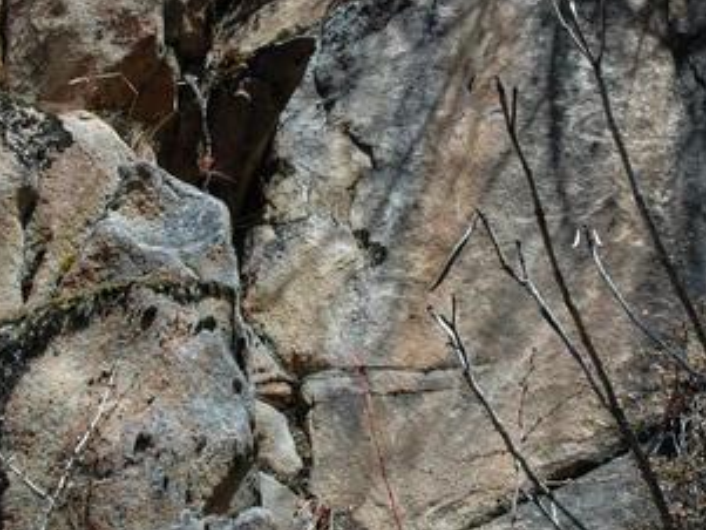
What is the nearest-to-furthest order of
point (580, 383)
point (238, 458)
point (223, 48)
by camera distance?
point (238, 458)
point (580, 383)
point (223, 48)

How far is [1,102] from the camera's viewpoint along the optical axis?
15.9ft

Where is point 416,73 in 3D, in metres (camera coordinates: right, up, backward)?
(0.21, 0.62, -5.59)

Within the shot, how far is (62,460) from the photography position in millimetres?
3829

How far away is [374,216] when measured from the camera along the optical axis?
209 inches

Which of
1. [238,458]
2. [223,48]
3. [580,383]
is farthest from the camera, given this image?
[223,48]

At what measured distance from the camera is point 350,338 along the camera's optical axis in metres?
5.03

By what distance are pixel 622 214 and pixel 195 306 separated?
1.57 meters

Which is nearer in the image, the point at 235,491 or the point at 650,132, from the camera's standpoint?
the point at 235,491

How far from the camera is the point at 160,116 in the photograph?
5.36m

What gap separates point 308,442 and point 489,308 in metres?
0.67

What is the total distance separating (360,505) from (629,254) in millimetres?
1126

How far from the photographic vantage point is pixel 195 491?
3843mm

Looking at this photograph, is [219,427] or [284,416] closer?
[219,427]

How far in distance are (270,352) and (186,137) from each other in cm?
85

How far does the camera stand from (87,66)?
17.0 feet

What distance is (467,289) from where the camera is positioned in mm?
5083

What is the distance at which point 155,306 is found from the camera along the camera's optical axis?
4.10 metres

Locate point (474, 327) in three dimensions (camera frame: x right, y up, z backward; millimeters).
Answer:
(357, -182, -5018)

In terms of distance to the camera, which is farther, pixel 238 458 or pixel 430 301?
pixel 430 301

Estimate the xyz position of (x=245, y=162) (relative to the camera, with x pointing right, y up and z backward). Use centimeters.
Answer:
(-35, 33, -550)

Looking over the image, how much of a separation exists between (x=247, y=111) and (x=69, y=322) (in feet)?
5.50

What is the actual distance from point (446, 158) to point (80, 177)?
1.23 metres
